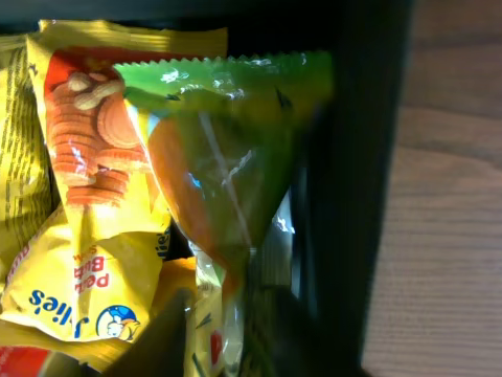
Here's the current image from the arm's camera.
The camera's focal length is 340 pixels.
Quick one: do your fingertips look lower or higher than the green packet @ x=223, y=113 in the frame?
Lower
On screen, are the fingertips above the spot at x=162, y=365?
Yes
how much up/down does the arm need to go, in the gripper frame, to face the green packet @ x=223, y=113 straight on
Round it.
Up 5 centimetres
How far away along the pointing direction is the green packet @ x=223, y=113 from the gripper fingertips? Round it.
1 centimetre
